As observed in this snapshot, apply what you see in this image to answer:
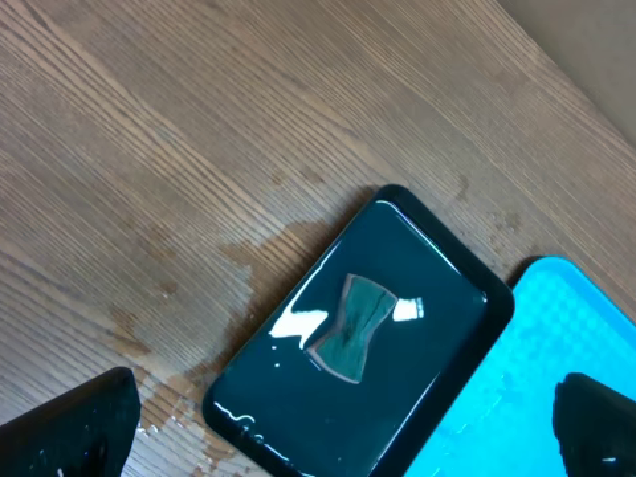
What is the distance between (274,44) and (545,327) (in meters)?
0.42

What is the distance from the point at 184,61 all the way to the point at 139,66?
40 millimetres

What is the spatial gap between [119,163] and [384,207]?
0.823 ft

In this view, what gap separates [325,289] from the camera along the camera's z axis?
1.371ft

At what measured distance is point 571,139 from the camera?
0.51 metres

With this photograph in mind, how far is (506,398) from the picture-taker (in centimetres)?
45.0

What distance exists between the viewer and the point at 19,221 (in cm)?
37.5

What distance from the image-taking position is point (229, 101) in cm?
42.3

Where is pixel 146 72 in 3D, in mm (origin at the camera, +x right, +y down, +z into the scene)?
(-158, -154, 409)

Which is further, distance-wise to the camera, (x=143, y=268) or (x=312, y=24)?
(x=312, y=24)

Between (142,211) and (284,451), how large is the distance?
9.95 inches

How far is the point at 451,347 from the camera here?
0.44 meters

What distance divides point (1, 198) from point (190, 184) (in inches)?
5.89

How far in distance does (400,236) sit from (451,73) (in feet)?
0.67

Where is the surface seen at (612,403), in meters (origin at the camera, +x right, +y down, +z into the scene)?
(0.053, 0.030, 0.074)

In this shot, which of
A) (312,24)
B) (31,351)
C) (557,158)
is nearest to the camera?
(31,351)

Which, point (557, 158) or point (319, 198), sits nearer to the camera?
point (319, 198)

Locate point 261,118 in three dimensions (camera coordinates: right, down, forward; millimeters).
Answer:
(-55, -118, 428)

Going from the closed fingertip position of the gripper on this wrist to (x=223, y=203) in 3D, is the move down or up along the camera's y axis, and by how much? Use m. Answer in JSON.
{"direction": "up", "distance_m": 0.067}

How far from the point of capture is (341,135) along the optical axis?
17.48 inches

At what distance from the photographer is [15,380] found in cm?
36.2

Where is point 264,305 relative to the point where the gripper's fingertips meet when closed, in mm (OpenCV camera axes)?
(-55, 29, 314)

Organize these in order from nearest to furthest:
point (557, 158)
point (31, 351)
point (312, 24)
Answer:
point (31, 351), point (312, 24), point (557, 158)

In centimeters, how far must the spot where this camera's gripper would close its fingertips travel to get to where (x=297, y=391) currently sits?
32.8

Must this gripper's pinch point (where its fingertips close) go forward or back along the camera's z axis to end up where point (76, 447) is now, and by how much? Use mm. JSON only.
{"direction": "back", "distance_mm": 18}

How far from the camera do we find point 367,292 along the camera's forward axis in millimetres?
424

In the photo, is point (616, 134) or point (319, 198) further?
point (616, 134)
